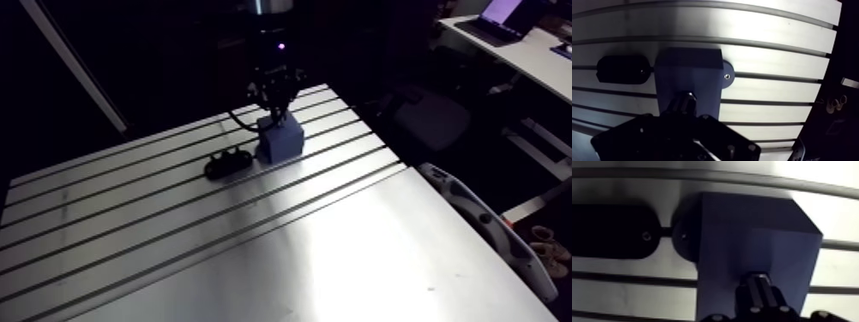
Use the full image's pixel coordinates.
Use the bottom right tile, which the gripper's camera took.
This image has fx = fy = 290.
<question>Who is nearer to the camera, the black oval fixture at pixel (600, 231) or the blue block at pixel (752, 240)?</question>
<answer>The blue block.</answer>
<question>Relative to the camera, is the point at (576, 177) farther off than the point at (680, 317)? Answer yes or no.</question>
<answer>No.</answer>
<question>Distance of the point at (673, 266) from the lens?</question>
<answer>Roughly 25.6 cm.</answer>
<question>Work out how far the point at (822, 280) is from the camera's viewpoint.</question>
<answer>Roughly 26.8 cm.</answer>
